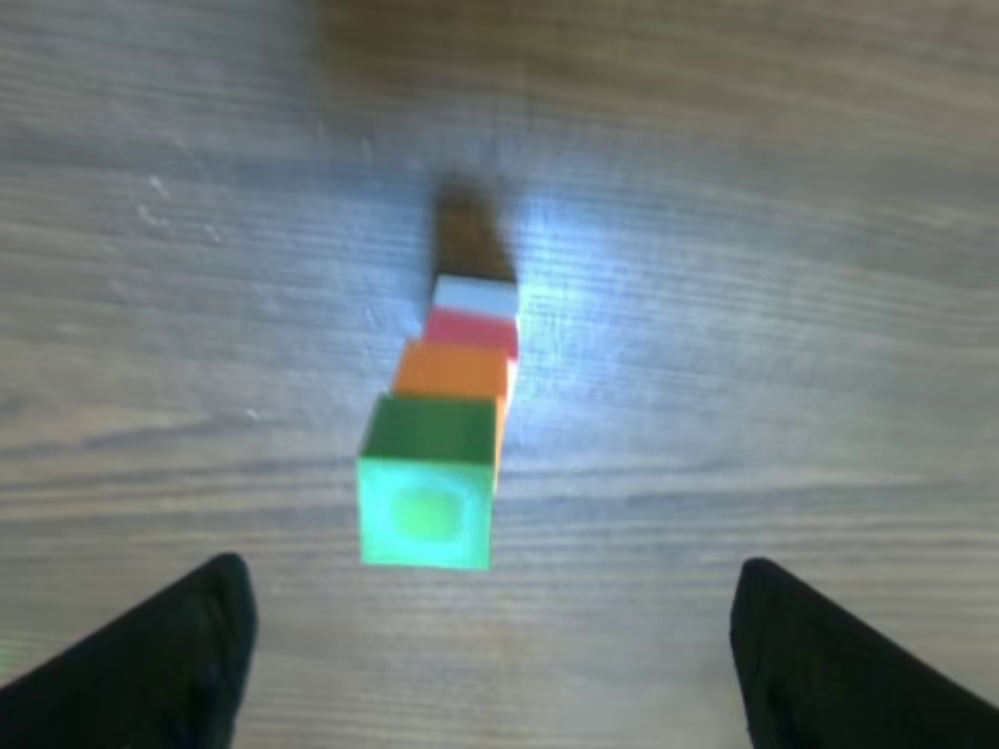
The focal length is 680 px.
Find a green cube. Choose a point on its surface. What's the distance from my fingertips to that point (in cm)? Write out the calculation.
Where the fingertips would meet: at (494, 591), depth ≈ 9.9 cm
Green cube: at (427, 450), depth ≈ 13.7 cm
Ahead = object depth - fingertip depth = 13.7 - 9.9 = 3.8 cm
Right of the fingertips ≈ -1.3 cm
Down from the fingertips ≈ -1.7 cm
Total distance = sqrt(ahead^2 + right^2 + down^2) = sqrt(3.8^2 + (-1.3)^2 + (-1.7)^2) = 4.4 cm
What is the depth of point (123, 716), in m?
0.065
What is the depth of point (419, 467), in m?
0.134
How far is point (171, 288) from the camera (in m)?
0.221
